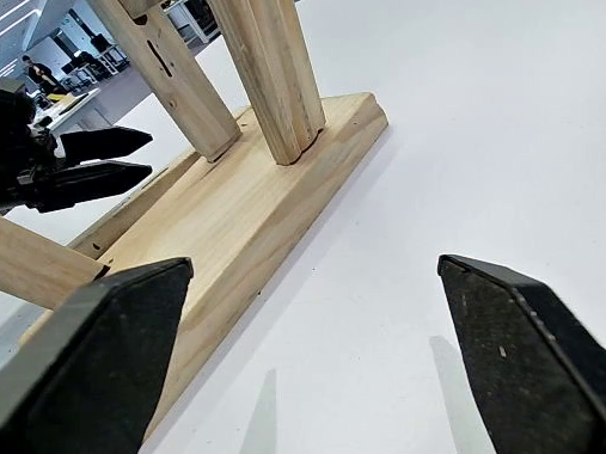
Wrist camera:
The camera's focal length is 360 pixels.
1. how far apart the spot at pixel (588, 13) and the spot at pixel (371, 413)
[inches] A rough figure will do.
10 in
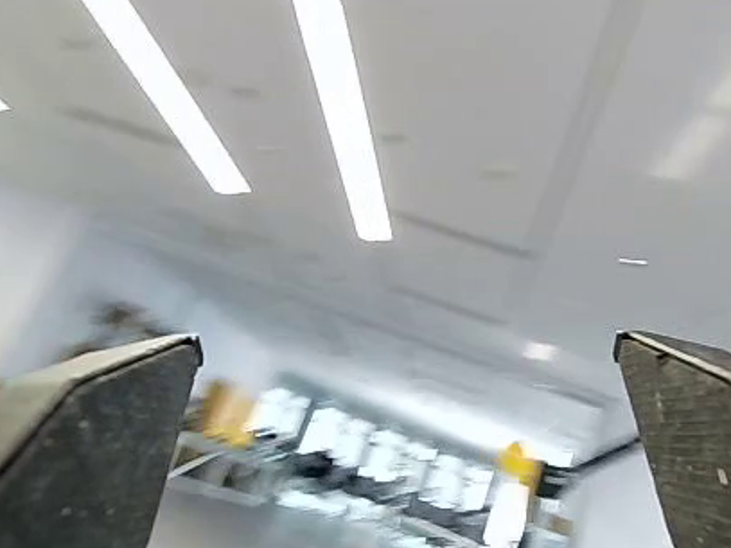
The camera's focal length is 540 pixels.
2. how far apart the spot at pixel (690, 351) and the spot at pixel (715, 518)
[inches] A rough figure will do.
1 in
